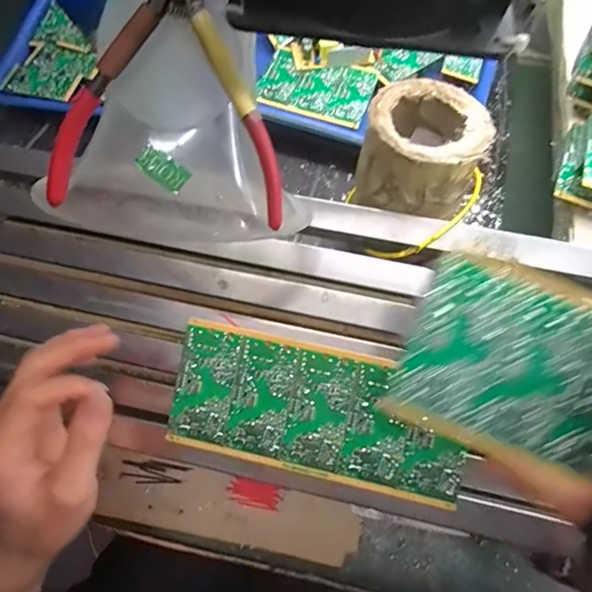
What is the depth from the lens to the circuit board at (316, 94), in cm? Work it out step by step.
Edge pixels: (262, 75), (370, 101)
Physical size across the line of sight ~ 13.0 cm
Size in the image = sqrt((370 - 262)**2 + (101 - 75)**2) = 111 px
Focal length ~ 440 px
Depth = focal length * physical size / size in the image = 440 * 13.0 / 111 = 51.5 cm
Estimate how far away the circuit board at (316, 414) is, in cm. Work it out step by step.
Edge pixels: (175, 382), (465, 455)
Physical size across the line of sight ~ 22.2 cm
Size in the image = sqrt((465 - 175)**2 + (455 - 382)**2) = 299 px
Depth = focal length * physical size / size in the image = 440 * 22.2 / 299 = 32.7 cm
